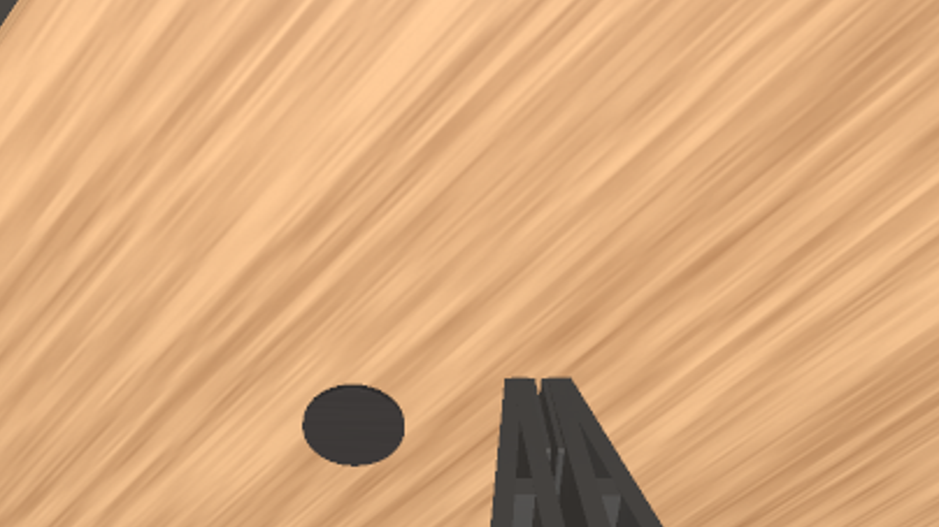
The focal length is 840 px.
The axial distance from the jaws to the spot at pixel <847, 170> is 2 inches.
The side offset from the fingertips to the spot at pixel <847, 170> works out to 3 inches to the right.
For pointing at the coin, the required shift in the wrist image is down.
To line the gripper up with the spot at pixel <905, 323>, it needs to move 3 inches to the right.
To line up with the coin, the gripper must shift left.
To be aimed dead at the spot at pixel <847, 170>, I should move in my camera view up.
